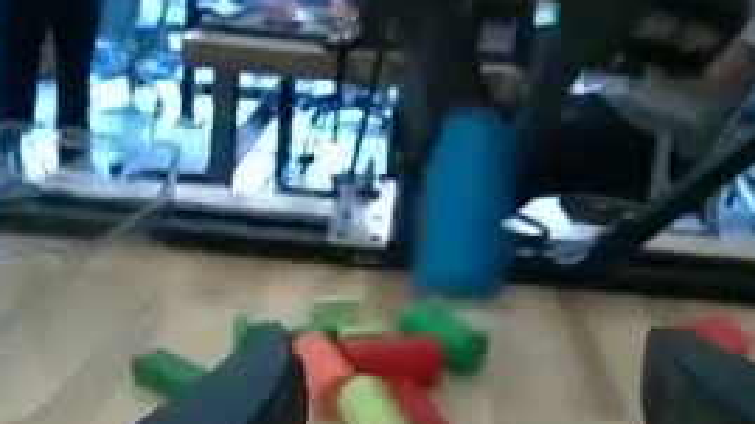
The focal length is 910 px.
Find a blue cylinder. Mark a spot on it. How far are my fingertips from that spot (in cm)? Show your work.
Where the fingertips would meet: at (474, 376), depth ≈ 11.0 cm
Blue cylinder: at (467, 197), depth ≈ 30.9 cm
Forward = object depth − fingertip depth = 30.9 − 11.0 = 19.9 cm
Right of the fingertips ≈ 1.6 cm
Down from the fingertips ≈ -2.6 cm
Distance = √(forward² + right² + down²) = √(19.9² + 1.6² + (-2.6)²) = 20.1 cm
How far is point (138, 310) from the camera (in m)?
0.644
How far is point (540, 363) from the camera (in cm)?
62.5
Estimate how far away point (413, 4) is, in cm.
33.2
